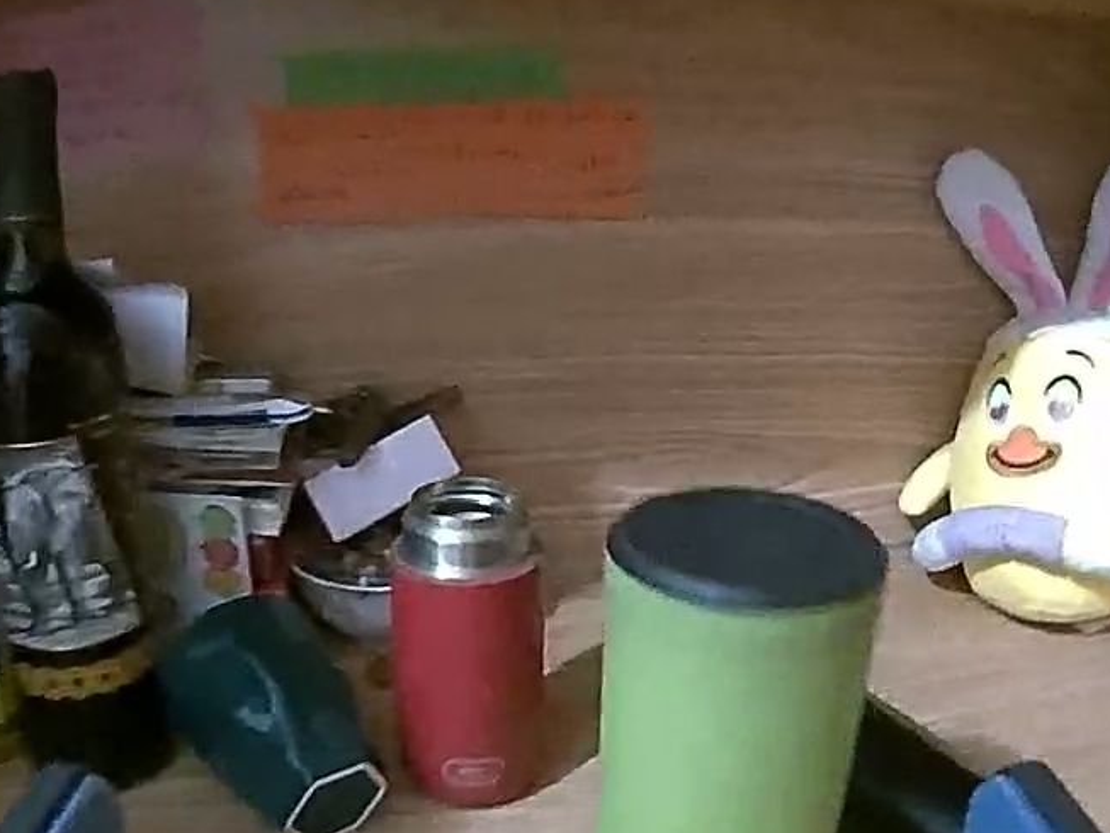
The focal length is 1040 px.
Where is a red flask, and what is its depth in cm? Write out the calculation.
Location: (466, 636)
Endpoints: (391, 644), (543, 639)
Size in the image = sqrt((543 - 391)**2 + (644 - 639)**2) = 152 px
Physical size ~ 5.9 cm
Distance = focal length * physical size / size in the image = 1040 * 5.9 / 152 = 40.4 cm
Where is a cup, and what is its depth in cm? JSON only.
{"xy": [740, 597], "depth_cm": 21.1}
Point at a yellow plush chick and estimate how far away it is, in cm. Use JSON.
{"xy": [1071, 459], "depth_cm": 50.8}
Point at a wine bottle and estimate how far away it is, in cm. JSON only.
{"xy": [41, 352], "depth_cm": 35.3}
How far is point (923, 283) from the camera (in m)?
0.608
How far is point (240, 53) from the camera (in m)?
0.496
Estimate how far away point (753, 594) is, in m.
0.210
